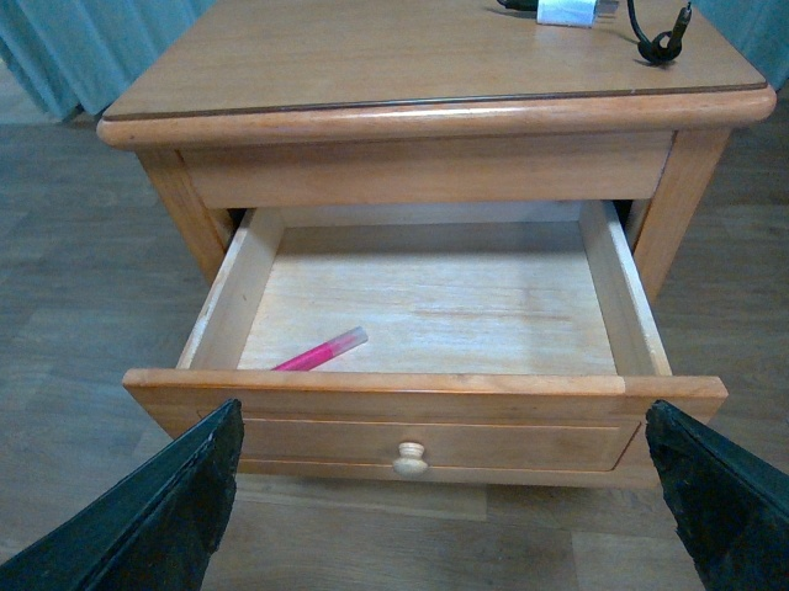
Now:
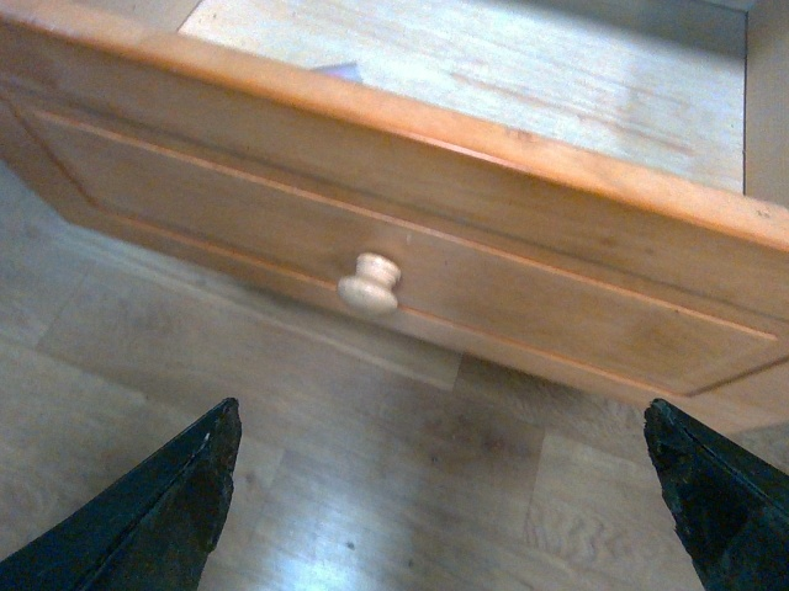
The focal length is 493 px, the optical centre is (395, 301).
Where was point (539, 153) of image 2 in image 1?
[469, 383]
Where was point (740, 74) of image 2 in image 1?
[584, 261]
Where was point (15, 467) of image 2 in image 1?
out of view
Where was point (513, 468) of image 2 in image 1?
[557, 571]
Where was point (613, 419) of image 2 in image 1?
[622, 504]
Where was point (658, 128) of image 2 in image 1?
[547, 309]
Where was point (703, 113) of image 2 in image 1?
[570, 291]
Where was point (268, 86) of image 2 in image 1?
[346, 386]
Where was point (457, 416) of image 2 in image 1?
[498, 540]
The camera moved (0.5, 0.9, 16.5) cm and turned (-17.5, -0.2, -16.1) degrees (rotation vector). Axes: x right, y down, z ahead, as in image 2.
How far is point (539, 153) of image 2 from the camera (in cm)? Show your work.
In image 1: (469, 383)
Lens distortion: small
Corrected for the turn = (469, 383) rotated by (17.5, 0.2, 16.1) degrees = (466, 251)
Parallax in y = 251 − 153 = 98 px
Pixels from centre = 251 − 301 = -50 px
Depth = (focal length × move down − pixels from centre × move ahead) / parallax = (493 × 0.9 − (-50) × 16.5) / 98 = (443.7 − (-825)) / 98 = 1268.7 / 98 = 12.9 cm
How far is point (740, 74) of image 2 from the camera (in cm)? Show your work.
In image 1: (584, 261)
Lens distortion: small
Corrected for the turn = (584, 261) rotated by (17.5, 0.2, 16.1) degrees = (623, 162)
Parallax in x = 623 − 740 = -117 px
Pixels from centre = 623 − 395 = 228 px
Depth = (focal length × move right − pixels from centre × move ahead) / parallax = (493 × 0.5 − 228 × 16.5) / (-117) = (246.5 − 3762) / (-117) = -3515.5 / (-117) = 30.0 cm
